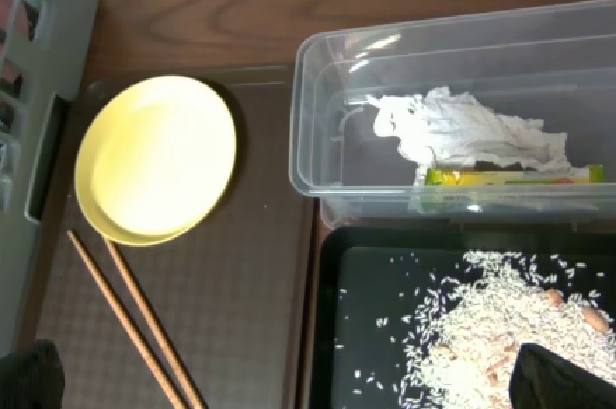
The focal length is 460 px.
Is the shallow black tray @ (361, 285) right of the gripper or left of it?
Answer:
Right.
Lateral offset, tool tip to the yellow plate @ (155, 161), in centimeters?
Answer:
Left 13.6 centimetres.
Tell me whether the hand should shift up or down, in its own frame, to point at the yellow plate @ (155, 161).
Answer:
Down.
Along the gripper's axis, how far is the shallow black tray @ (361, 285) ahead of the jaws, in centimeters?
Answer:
26.0 centimetres.
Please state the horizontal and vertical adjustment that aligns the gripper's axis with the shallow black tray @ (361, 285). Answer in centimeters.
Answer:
Right 6.7 centimetres; down 14.6 centimetres.
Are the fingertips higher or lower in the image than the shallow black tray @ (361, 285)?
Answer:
Lower.
